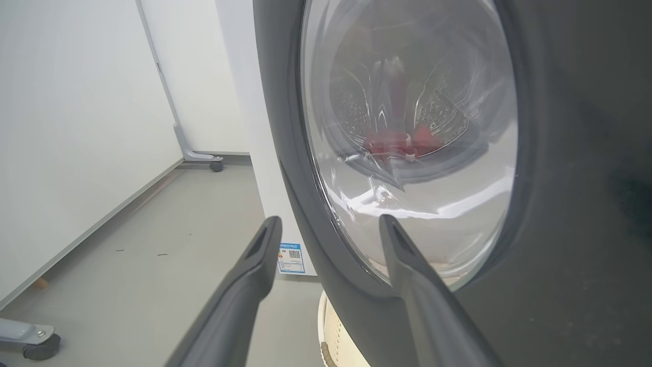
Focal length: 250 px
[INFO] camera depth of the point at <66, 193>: 78.5 centimeters
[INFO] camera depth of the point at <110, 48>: 85.6 centimeters
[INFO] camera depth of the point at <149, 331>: 51.7 centimeters
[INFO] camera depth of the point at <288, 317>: 53.1 centimeters
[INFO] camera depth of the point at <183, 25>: 93.1 centimeters
